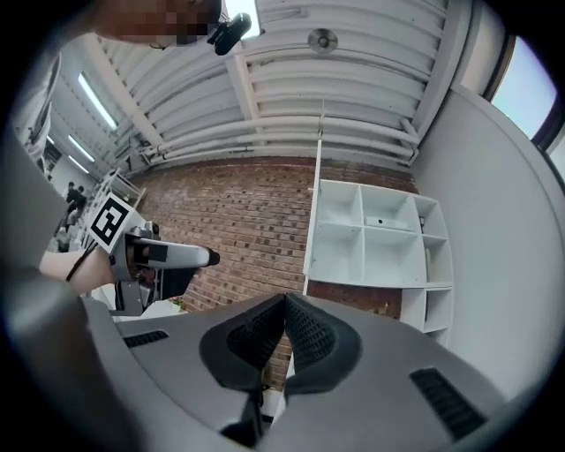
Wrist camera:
Depth of the surface at [290, 215] from the viewer? Answer: 1.29 meters.
What is the direct line distance between the surface at [171, 198] and the surface at [321, 322]? Answer: 2.44 meters.
How far does the surface at [394, 259] lie from the point of view of this shot? Answer: 0.89 meters.
